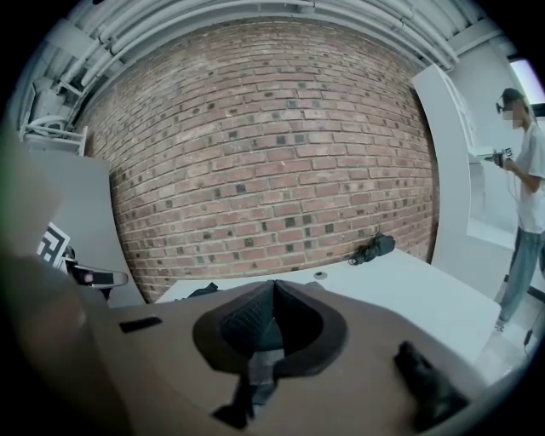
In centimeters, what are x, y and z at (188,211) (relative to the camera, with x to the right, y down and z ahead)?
(-39.2, -3.1, 51.9)

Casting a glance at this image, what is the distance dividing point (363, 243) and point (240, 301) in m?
0.709

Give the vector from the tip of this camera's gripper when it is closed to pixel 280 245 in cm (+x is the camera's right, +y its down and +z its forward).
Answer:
(3.1, 6.9, 45.9)

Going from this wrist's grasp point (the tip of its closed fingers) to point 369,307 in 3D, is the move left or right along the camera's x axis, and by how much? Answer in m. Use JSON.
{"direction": "right", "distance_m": 0.060}

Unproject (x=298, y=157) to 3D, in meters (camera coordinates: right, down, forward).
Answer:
(0.098, -0.258, 0.508)

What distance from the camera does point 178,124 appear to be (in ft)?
1.463

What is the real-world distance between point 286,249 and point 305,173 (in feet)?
1.119

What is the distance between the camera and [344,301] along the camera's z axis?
2.55 inches

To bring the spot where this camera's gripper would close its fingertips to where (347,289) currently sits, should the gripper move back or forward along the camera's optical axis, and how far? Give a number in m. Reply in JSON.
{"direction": "forward", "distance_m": 0.281}

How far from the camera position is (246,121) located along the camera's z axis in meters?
0.469

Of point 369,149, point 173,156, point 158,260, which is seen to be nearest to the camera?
point 173,156

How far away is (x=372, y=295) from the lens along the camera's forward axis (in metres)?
0.327

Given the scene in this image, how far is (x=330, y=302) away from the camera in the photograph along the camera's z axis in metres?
0.066

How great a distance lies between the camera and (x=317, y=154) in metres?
0.507

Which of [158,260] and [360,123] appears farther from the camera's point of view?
[158,260]

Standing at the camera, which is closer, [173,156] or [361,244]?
[173,156]

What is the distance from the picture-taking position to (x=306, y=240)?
0.568 meters

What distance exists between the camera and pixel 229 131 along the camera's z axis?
472 millimetres

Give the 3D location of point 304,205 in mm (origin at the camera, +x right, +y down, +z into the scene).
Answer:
(125, -55, 541)

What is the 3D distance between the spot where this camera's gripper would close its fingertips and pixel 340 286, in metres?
0.441

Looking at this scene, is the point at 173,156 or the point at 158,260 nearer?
the point at 173,156

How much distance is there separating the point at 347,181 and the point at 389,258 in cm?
42.1

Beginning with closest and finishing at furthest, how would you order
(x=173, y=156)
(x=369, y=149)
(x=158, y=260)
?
(x=173, y=156)
(x=369, y=149)
(x=158, y=260)

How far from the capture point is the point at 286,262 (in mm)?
580

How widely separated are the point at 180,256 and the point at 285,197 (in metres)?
0.592

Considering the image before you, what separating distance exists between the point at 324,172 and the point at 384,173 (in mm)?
361

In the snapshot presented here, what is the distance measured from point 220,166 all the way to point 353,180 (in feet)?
1.960
